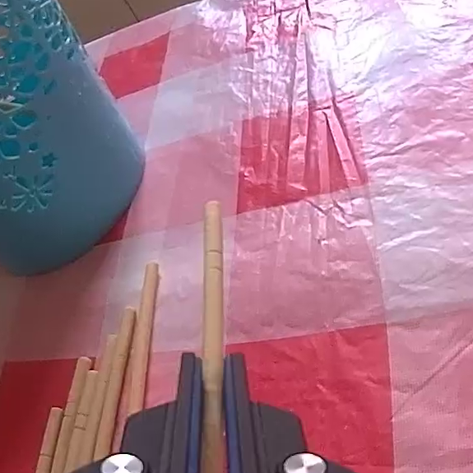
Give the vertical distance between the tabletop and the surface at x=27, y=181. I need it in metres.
0.048 m
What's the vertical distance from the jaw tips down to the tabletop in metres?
0.029 m
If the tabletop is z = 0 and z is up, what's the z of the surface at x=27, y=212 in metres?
0.036 m
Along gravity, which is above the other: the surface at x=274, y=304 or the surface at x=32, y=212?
the surface at x=32, y=212
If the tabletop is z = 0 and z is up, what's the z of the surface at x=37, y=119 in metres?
0.065 m
